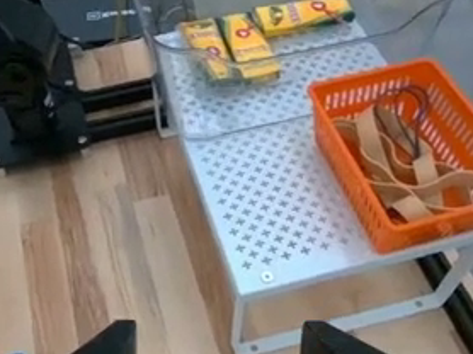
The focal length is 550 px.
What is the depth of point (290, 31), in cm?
57.6
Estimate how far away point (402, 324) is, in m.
0.543
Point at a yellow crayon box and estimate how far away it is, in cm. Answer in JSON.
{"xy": [286, 17], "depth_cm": 57.9}
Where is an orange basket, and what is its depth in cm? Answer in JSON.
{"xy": [467, 143], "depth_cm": 43.6}
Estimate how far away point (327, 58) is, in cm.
55.7
